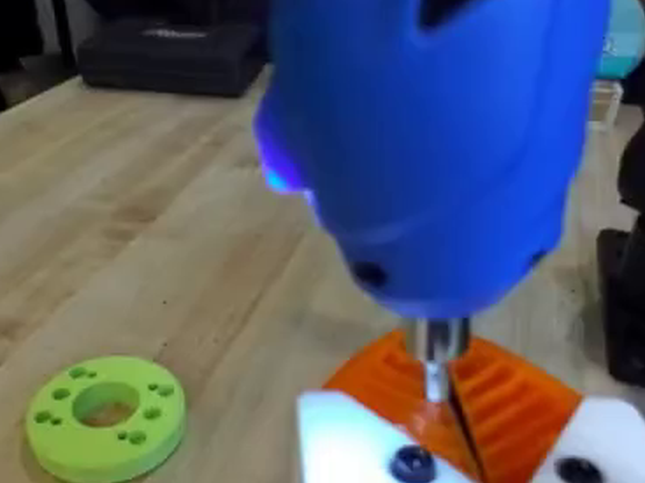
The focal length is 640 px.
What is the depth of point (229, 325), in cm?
45.8
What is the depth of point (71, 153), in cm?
70.5
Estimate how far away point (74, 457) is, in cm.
33.5
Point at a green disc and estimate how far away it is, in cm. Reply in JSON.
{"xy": [106, 417], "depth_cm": 37.8}
